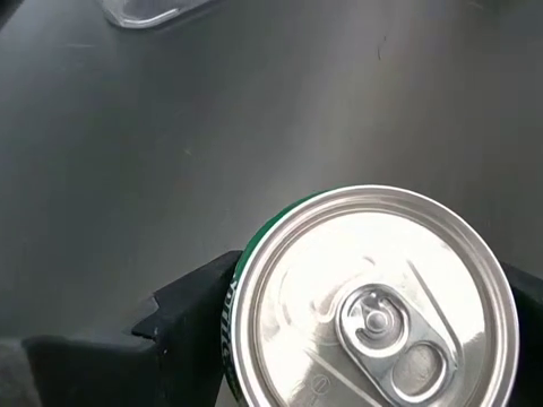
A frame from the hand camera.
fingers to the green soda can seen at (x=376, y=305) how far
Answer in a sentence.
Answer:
The gap between the jaw tips and the green soda can seen at (x=376, y=305) is about 0.037 meters.
